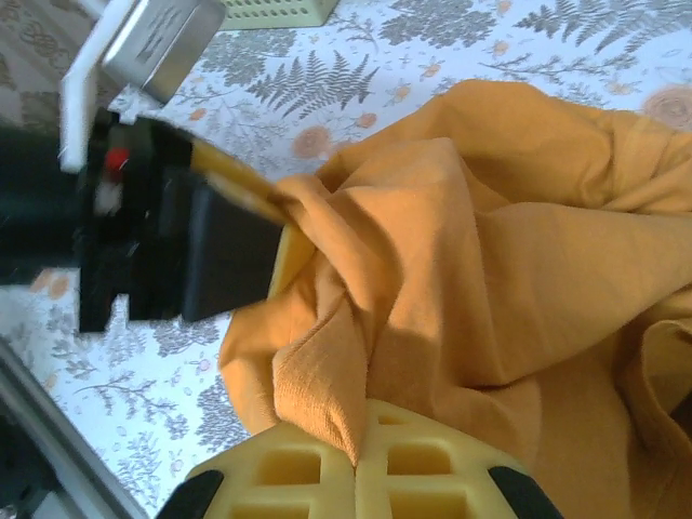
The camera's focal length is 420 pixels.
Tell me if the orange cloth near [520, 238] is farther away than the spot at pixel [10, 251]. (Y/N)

Y

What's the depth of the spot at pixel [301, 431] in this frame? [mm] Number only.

75

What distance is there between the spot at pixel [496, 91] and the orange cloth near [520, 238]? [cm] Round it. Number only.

15

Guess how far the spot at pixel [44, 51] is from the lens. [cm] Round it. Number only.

56

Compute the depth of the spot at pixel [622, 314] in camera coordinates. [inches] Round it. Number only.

7

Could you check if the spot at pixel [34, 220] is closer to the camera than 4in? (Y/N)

N

